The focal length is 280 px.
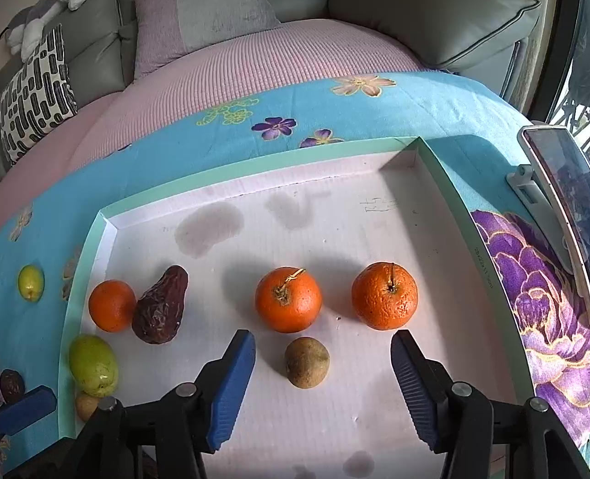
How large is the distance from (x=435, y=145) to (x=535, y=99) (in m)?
0.826

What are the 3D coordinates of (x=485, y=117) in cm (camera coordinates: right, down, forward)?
(21.1, -14.6, 24.5)

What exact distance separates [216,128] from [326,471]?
33.4 centimetres

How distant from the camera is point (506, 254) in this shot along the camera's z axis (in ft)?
0.493

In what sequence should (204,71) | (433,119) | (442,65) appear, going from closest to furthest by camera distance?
1. (433,119)
2. (442,65)
3. (204,71)

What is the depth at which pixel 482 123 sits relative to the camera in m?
0.239

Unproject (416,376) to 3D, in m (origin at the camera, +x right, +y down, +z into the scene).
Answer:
(0.040, 0.045, 0.078)

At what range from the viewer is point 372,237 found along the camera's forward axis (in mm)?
180

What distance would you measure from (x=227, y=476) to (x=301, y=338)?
9.4 cm

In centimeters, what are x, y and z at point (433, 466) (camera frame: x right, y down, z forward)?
(6.9, 11.7, 9.6)

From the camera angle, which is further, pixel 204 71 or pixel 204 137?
pixel 204 71

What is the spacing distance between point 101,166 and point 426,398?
0.444 m

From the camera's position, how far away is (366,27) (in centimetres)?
49.7

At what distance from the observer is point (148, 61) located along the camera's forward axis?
1.813 ft

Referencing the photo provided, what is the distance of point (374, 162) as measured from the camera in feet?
0.686

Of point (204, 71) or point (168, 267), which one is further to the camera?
point (204, 71)

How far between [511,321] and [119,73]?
1.131 meters

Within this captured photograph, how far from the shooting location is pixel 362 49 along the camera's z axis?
0.397 m

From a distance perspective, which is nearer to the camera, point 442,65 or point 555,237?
point 555,237

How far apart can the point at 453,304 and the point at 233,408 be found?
0.133 meters

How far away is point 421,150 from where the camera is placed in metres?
0.191

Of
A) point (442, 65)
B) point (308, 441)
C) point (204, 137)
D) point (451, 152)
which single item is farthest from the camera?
point (442, 65)

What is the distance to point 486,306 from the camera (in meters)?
0.128
